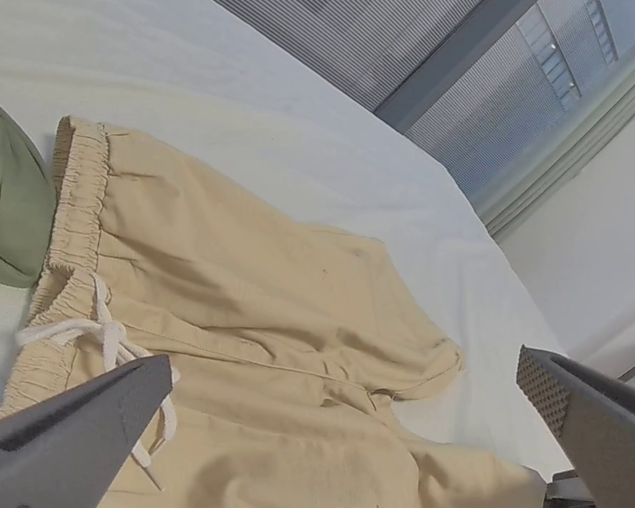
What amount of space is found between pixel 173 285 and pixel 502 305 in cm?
84.0

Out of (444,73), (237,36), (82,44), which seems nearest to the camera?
(82,44)

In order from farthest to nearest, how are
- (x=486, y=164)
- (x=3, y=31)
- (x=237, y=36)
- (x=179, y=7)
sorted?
(x=486, y=164)
(x=237, y=36)
(x=179, y=7)
(x=3, y=31)

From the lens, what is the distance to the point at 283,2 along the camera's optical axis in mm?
1028

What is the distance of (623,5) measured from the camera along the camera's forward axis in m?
1.175

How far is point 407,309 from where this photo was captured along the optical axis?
51.1 cm

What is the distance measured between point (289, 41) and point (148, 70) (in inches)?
35.37

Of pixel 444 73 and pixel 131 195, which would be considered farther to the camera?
pixel 444 73

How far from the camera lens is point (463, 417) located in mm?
446

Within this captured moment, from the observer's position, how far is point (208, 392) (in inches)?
9.36

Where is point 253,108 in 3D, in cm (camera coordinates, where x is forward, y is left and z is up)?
(56.7, 10.6, 23.2)

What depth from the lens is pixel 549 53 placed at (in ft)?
4.325

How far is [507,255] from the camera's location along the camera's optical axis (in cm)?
205.4

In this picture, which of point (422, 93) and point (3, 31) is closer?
point (3, 31)

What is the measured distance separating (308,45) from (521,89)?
1.019 meters

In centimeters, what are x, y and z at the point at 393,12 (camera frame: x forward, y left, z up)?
(113.5, -27.3, 85.8)

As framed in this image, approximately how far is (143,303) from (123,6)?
0.505 meters

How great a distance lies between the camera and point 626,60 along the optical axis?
1273mm

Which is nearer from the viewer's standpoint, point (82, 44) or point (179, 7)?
point (82, 44)

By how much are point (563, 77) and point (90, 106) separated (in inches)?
76.85

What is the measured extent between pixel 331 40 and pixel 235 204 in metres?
1.125

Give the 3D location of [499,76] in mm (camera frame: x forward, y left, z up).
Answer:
(1356, -783, 734)

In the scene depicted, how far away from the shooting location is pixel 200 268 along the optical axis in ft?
0.783
